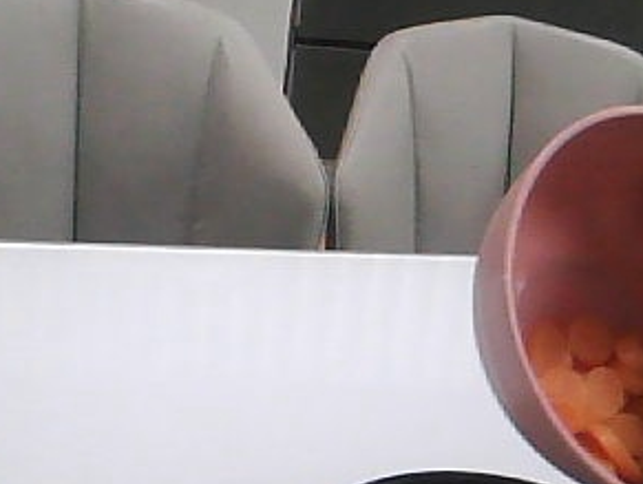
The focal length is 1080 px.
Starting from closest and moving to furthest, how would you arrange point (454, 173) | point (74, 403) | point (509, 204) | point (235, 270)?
point (509, 204) < point (74, 403) < point (235, 270) < point (454, 173)

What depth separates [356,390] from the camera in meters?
0.71

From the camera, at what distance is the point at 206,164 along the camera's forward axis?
1143 mm

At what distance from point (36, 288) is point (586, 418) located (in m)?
0.54

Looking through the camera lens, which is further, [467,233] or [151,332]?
[467,233]

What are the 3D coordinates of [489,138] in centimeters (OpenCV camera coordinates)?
(19.5, -12.0, 126.1)

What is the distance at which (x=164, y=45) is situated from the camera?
115.0cm

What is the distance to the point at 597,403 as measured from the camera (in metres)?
0.37

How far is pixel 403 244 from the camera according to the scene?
120.0 cm

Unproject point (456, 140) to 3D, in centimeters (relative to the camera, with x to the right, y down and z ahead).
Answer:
(15.4, -11.6, 124.0)

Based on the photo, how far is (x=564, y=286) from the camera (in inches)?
15.65

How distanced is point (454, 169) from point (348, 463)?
66.3 cm

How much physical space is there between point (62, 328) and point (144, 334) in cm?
5.6

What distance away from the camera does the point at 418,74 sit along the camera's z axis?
122.2cm

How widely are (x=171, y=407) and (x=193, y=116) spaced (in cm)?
53.7

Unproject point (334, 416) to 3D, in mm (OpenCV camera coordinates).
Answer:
(8, 110, 677)

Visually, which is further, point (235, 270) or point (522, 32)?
point (522, 32)

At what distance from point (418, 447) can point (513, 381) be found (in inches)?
13.64

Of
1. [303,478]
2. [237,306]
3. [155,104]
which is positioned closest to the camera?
[303,478]

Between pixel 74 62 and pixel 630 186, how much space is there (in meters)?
0.86

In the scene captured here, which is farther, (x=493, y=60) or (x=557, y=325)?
(x=493, y=60)

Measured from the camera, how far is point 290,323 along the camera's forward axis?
0.80m

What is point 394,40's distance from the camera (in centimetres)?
123.5
